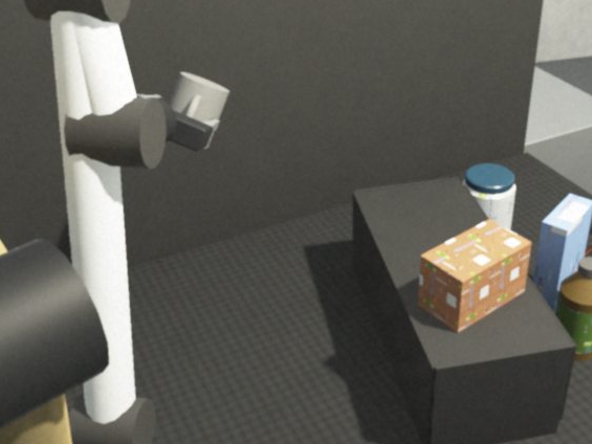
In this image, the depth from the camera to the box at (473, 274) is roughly 92.2 centimeters.
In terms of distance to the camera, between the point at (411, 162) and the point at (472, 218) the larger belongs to the point at (411, 162).
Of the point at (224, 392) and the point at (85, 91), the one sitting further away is the point at (224, 392).
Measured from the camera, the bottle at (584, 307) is 106.0 centimeters away.
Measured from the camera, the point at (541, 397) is 96.5 centimeters away.
